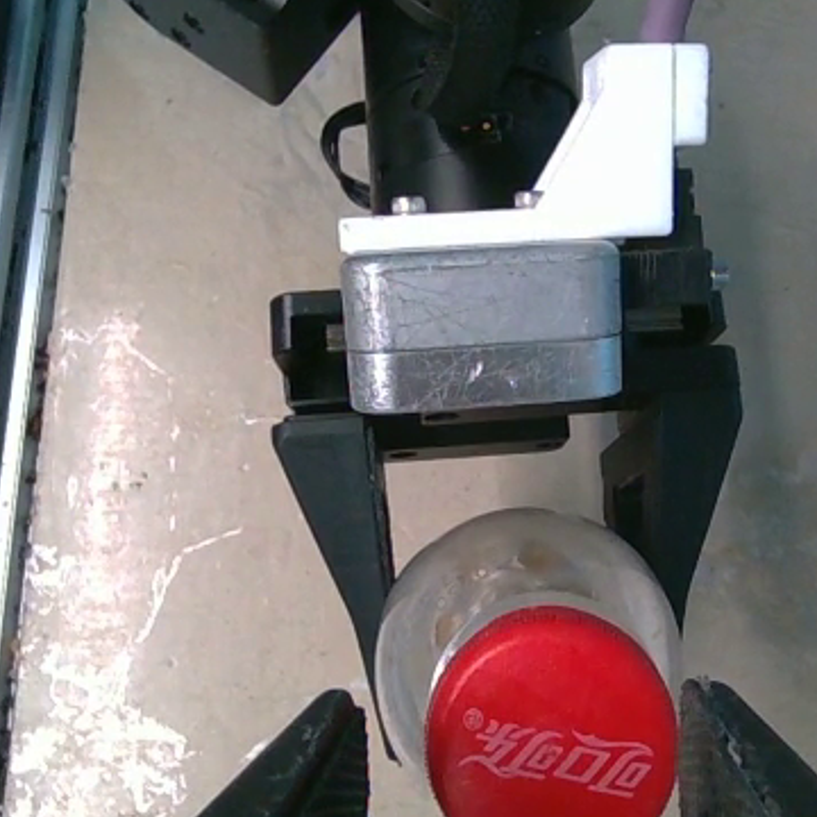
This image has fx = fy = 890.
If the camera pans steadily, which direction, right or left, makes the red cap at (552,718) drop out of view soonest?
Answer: left
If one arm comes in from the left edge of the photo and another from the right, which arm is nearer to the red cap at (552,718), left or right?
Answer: right
